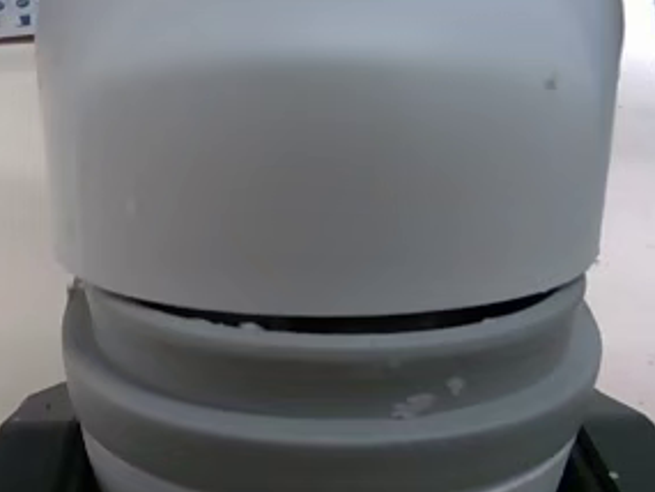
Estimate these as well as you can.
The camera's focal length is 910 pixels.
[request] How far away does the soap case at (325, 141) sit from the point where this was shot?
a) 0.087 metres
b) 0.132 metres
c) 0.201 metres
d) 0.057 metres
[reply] d)
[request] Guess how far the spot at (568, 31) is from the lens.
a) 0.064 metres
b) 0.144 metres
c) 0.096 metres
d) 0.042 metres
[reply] a)
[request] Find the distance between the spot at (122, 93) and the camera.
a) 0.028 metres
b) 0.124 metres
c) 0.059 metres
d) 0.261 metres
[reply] c)
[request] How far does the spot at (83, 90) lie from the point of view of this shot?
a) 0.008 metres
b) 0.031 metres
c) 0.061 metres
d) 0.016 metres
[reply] c)
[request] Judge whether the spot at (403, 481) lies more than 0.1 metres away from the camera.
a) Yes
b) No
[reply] b)
